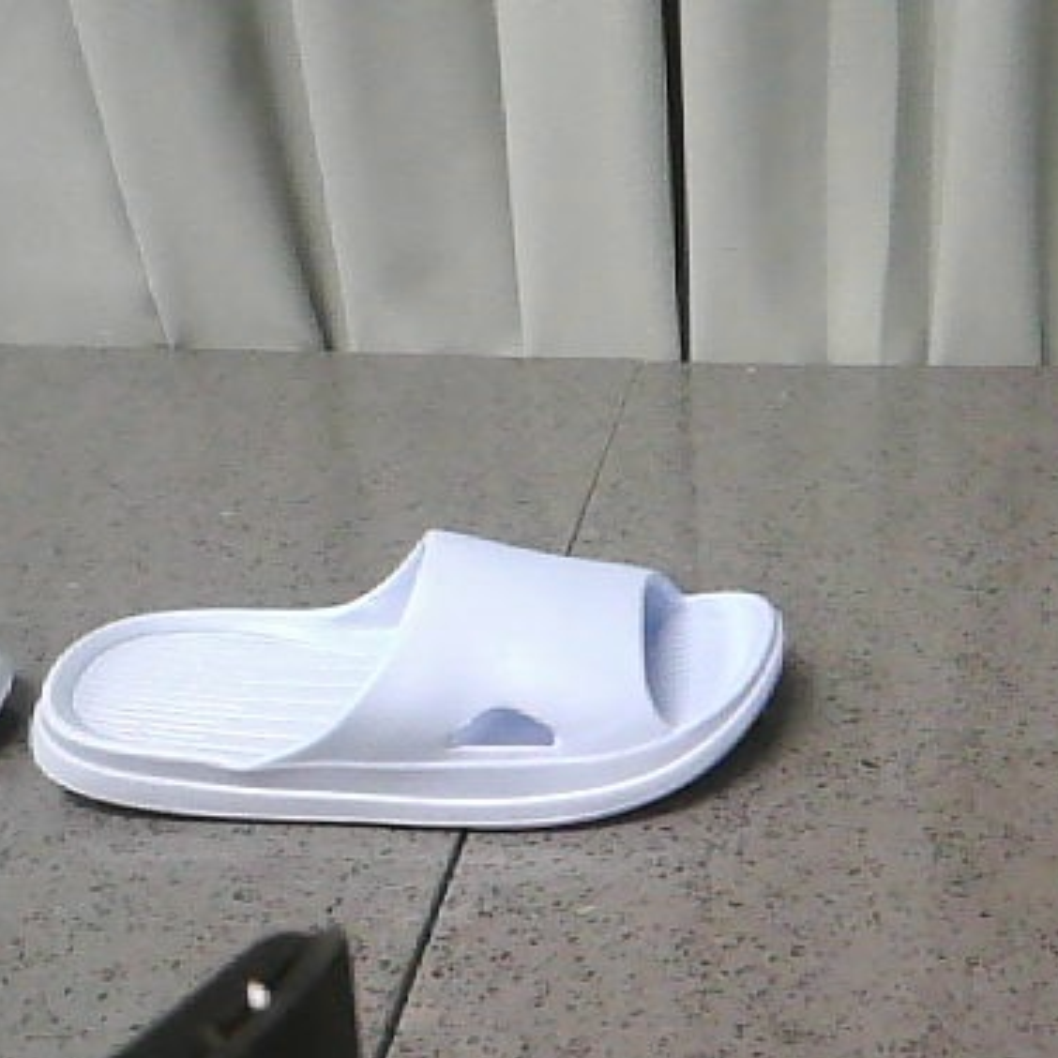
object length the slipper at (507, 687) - 9 inches
